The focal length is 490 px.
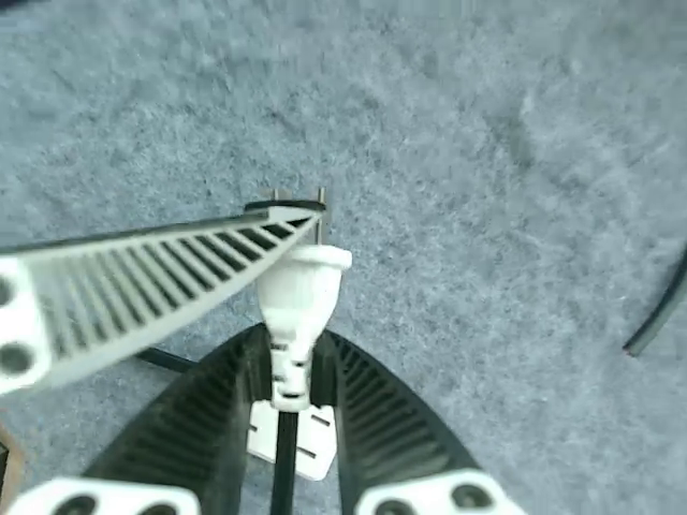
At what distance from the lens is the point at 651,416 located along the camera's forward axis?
18.8 centimetres

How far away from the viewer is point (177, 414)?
9.3 centimetres

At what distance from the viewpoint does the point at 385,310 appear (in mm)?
196

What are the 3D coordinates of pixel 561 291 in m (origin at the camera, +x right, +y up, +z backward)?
(0.089, -0.015, -0.192)

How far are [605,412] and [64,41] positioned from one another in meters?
0.274

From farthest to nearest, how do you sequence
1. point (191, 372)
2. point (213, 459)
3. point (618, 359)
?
point (618, 359) → point (191, 372) → point (213, 459)

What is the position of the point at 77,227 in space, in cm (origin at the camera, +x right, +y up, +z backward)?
(-11.0, 1.1, -20.8)

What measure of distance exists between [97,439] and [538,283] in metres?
0.185

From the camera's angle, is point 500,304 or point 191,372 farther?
point 500,304

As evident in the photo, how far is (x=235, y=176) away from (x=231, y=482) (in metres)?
0.141

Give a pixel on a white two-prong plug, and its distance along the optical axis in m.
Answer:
[297, 288], 0.118 m

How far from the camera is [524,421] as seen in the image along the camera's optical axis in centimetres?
19.0

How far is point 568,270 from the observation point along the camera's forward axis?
0.193 m

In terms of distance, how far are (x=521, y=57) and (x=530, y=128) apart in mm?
32

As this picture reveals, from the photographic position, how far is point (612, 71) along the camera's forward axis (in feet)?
0.687

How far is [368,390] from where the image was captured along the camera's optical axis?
0.344 ft

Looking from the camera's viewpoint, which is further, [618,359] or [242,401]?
[618,359]

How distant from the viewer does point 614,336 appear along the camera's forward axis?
19.0 centimetres
